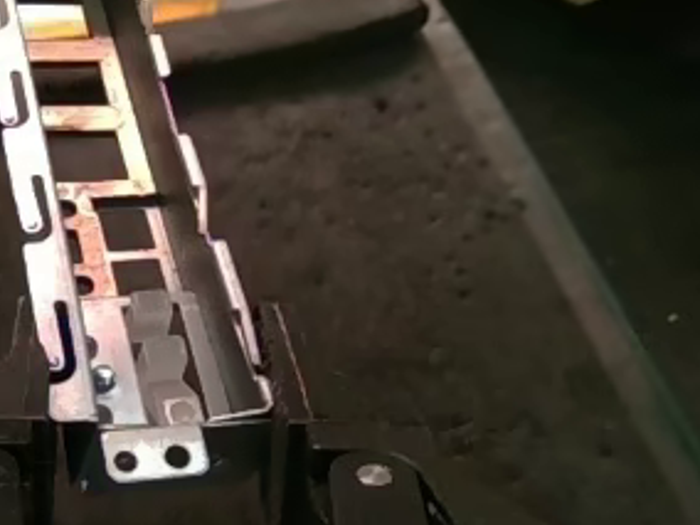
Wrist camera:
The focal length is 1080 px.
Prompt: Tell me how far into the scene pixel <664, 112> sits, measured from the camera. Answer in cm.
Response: Approximately 48.8 cm.

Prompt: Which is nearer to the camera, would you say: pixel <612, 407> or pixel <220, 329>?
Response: Pixel <220, 329>.

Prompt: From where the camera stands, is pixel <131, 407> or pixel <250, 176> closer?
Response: Pixel <131, 407>.

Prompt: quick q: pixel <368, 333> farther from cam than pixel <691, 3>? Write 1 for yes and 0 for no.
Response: 0

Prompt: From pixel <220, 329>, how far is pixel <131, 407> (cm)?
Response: Approximately 1.7 cm.

